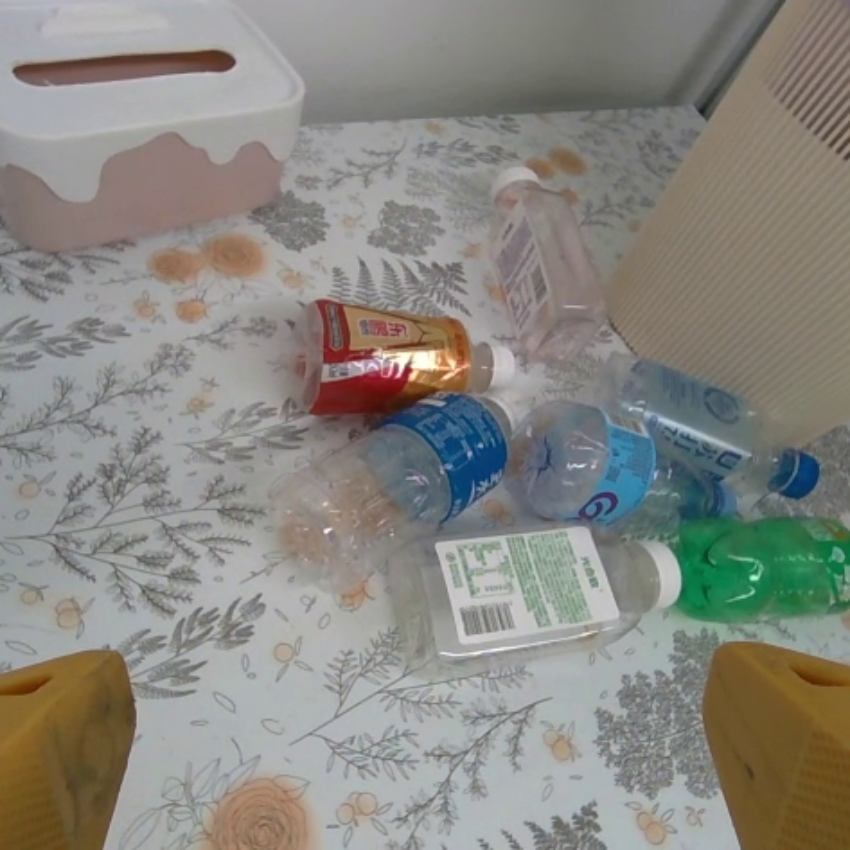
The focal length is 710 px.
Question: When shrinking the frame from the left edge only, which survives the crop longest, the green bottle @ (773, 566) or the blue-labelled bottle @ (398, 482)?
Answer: the green bottle

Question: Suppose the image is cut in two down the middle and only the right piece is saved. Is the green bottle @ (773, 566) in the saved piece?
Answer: yes

